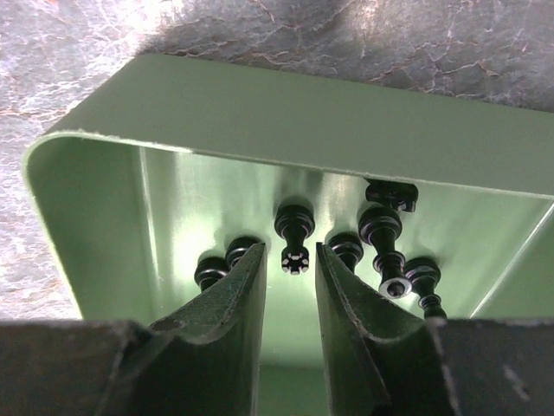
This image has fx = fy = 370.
Check whether the distance from the camera to the spot at (239, 152) is below 0.2 m.
Options: No | Yes
Answer: Yes
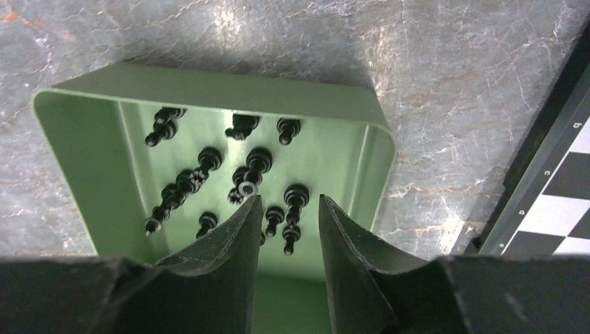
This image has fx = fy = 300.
Check whether the distance from the camera to the spot at (194, 58) is below 0.1 m.
Options: Yes | No
Answer: No
